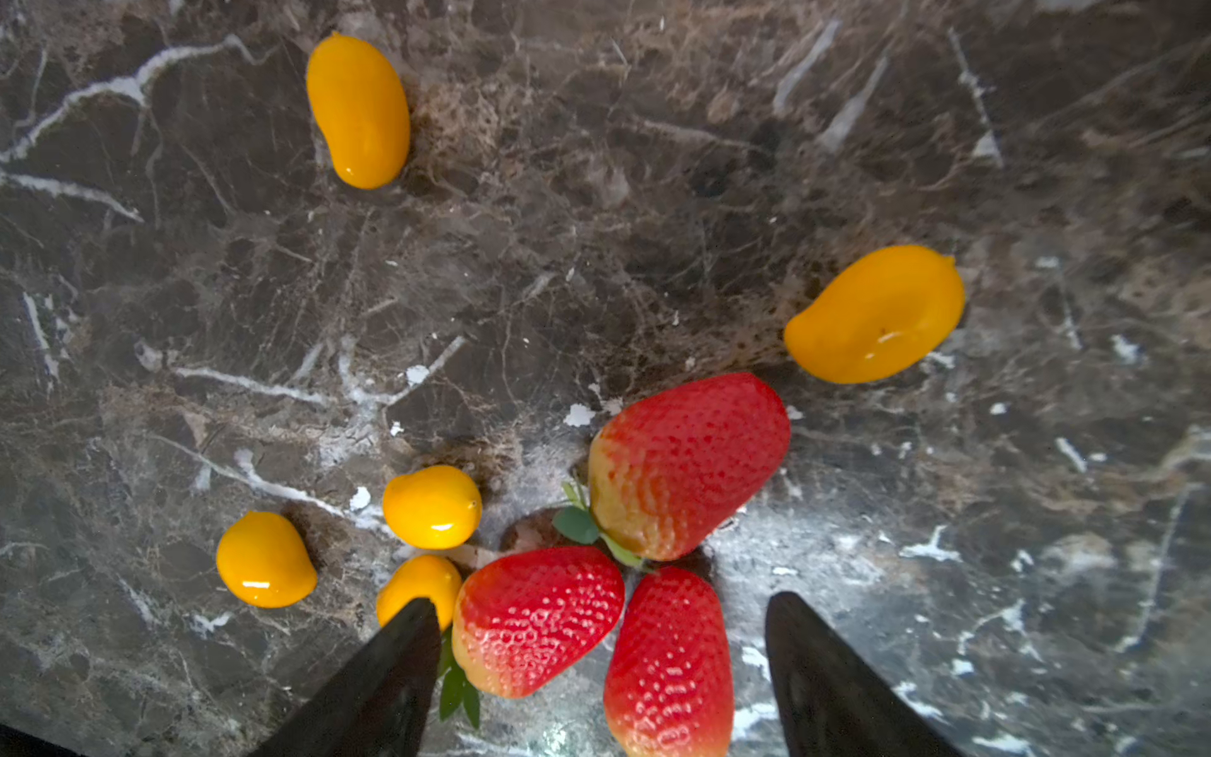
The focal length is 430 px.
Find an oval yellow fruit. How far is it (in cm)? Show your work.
Location: (355, 90)
Edge pixels: (318, 125), (404, 91)
Size in pixels = √((404 − 318)² + (125 − 91)²) = 92 px
Real size ≈ 2.7 cm
Distance from the camera = focal length × real size ÷ size in pixels = 430 × 2.7 ÷ 92 = 12.6 cm
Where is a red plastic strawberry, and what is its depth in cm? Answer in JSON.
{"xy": [540, 605], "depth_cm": 13.2}
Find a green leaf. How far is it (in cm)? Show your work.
Location: (574, 524)
Edge pixels: (556, 514), (598, 535)
Size in pixels = √((598 − 556)² + (535 − 514)²) = 47 px
Real size ≈ 1.4 cm
Distance from the camera = focal length × real size ÷ size in pixels = 430 × 1.4 ÷ 47 = 12.8 cm
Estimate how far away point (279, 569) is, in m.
0.17
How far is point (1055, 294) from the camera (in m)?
0.11
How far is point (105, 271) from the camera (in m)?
0.19
